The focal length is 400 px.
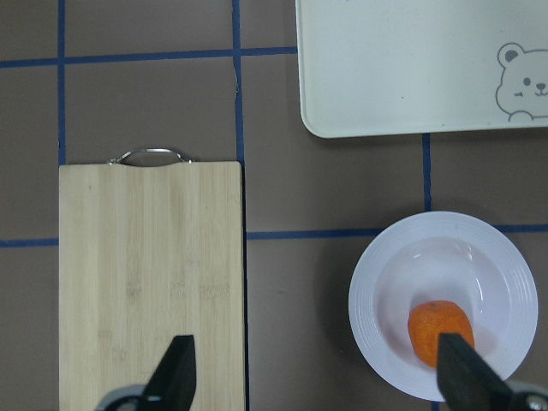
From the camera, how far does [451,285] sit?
50.5cm

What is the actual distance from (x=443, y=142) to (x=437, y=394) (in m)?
0.31

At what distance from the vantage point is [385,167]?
51.9cm

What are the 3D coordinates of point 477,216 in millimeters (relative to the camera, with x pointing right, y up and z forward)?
(259, -12, 511)

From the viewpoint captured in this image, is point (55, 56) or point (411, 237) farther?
point (55, 56)

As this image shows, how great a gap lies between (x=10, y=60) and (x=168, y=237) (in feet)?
1.12

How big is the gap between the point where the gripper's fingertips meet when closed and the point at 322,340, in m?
0.38

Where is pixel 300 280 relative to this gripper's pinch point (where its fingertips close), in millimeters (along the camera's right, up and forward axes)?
(19, -39, 363)

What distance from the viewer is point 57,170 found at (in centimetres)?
54.9

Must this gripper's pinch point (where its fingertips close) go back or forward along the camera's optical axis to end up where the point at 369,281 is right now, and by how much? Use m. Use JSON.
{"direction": "forward", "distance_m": 0.328}

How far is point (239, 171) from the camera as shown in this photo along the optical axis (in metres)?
0.53

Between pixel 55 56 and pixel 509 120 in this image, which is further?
pixel 55 56

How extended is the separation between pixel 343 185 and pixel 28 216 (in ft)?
1.43

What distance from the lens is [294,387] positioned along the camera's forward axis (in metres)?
0.52

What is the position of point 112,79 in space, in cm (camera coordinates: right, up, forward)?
(-22.5, 17.6, 54.7)

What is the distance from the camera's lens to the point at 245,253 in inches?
20.81

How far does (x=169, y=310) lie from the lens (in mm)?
526

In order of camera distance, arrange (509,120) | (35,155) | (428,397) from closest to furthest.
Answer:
(428,397) < (509,120) < (35,155)

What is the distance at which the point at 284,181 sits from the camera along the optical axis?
52.8 cm

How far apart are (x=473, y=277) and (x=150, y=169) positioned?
44.3 centimetres

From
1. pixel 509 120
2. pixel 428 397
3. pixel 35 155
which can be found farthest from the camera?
pixel 35 155

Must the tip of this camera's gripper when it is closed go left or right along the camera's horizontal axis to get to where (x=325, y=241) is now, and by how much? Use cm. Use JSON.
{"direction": "right", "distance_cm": 5.3}

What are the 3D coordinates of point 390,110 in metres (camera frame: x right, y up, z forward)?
(0.150, 0.127, 0.518)

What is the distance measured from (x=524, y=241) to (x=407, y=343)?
0.20 meters

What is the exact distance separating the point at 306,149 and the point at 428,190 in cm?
16.7

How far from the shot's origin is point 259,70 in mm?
533

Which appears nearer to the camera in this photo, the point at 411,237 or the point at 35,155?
the point at 411,237
